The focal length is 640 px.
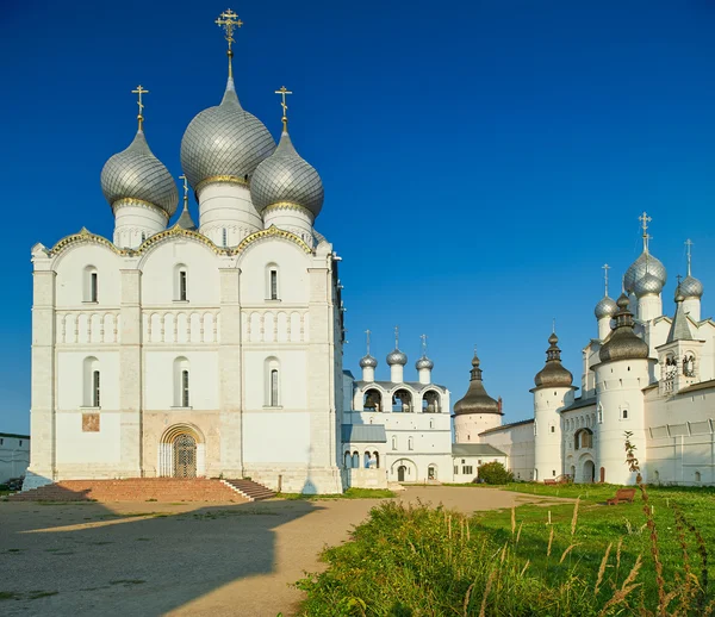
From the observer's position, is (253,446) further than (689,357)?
No

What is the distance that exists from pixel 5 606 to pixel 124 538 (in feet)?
18.0

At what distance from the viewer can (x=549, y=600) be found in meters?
4.20

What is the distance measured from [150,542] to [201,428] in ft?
50.8

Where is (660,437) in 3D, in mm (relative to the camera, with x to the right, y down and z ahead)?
(15617, 6658, 32906)

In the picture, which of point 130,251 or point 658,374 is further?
point 658,374

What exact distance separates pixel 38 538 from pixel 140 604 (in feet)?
22.1

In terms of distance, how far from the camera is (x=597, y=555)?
28.7ft

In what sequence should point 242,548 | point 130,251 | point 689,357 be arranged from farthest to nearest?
point 689,357
point 130,251
point 242,548

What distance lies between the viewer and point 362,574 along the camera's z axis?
20.0 feet

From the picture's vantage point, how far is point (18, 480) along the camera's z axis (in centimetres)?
3247

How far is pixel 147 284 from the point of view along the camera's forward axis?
2770 centimetres

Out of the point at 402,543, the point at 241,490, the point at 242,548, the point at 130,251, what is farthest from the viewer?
the point at 130,251

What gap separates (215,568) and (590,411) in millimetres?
36319

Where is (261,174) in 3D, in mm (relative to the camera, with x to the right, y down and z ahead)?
(-4569, -6385, 30438)

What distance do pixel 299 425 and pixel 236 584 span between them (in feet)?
62.7

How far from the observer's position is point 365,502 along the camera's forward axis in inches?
896

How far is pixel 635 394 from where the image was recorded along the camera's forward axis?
35.1m

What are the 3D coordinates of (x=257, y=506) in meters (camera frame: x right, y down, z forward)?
(-3.16, 6.30, 20.28)

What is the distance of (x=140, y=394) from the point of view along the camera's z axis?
26.7 metres

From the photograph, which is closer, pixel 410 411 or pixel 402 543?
pixel 402 543

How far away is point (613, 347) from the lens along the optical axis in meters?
36.0

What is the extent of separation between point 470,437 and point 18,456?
40190mm
